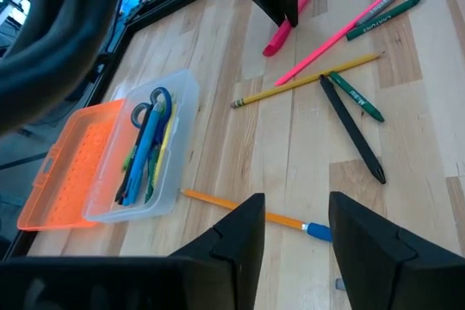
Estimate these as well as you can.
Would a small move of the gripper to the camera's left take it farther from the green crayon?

Yes

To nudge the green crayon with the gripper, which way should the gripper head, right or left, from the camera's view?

Right

